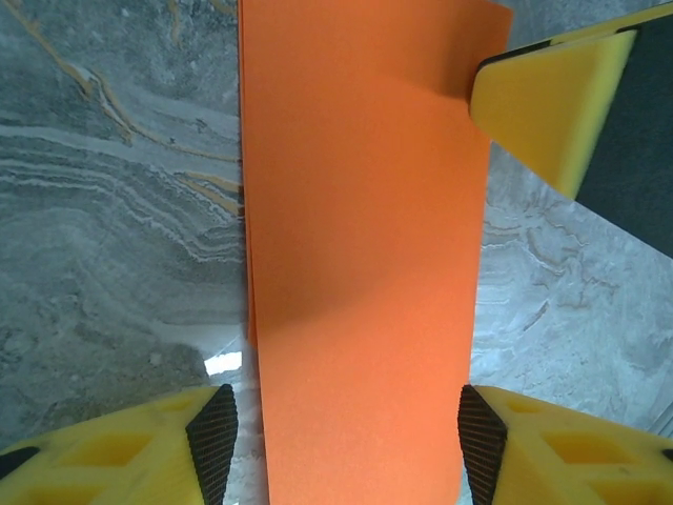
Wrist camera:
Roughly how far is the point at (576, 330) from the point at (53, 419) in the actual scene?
About 25.4 cm
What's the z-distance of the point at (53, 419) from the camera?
About 7.8 cm
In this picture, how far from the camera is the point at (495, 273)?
About 16.9 cm
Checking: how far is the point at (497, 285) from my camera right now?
About 17.2 cm
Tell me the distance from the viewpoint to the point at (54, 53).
About 6.7 cm
